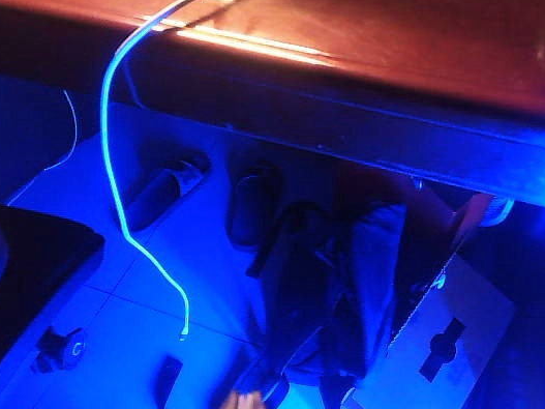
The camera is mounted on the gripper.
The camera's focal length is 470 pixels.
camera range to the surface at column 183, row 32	0.279 metres
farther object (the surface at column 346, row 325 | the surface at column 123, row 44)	The surface at column 346, row 325
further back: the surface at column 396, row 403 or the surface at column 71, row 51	The surface at column 396, row 403
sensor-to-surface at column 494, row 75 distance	0.247 metres
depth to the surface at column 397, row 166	0.279 metres
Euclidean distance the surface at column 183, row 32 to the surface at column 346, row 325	0.493 metres
